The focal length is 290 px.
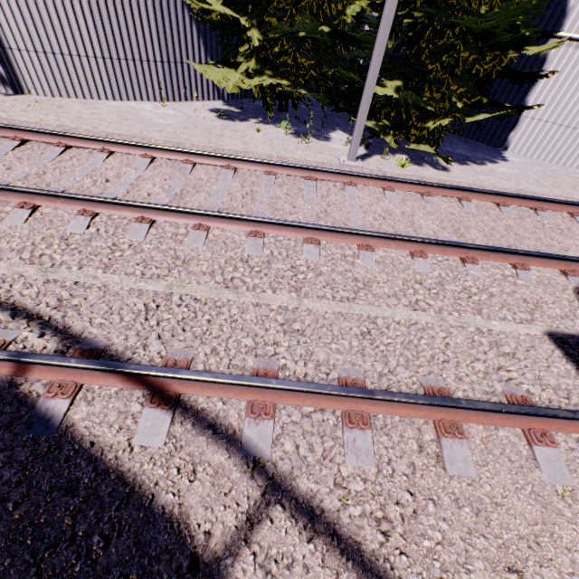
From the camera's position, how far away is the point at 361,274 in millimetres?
3857

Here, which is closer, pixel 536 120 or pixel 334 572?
pixel 334 572

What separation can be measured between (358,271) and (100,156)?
16.7ft

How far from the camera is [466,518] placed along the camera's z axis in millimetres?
2008

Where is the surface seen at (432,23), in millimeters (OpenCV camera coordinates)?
(3283, -6080, 6629)

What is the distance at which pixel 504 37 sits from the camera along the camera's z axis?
5719 mm

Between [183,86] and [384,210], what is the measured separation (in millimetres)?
7834

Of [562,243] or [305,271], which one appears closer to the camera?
[305,271]

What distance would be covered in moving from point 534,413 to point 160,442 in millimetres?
2977

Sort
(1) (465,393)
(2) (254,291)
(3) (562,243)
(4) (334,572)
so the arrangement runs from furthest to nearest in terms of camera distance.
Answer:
(3) (562,243) → (2) (254,291) → (1) (465,393) → (4) (334,572)

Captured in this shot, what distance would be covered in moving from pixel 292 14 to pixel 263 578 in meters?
10.4

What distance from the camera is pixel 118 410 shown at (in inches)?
88.0

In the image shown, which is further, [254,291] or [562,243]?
[562,243]

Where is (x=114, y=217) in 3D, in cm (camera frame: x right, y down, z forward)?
(-242, -100, 401)

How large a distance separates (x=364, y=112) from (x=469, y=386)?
5807mm

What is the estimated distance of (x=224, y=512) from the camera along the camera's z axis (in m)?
1.88

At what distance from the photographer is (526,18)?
595cm

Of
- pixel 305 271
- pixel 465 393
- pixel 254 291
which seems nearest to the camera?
pixel 465 393

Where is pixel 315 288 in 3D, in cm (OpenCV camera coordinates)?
(32, -2, 363)

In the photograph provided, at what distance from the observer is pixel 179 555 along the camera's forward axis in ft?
5.62

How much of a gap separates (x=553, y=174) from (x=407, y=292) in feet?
26.9

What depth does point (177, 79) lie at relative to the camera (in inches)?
342

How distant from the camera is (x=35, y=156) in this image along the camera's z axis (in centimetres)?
510
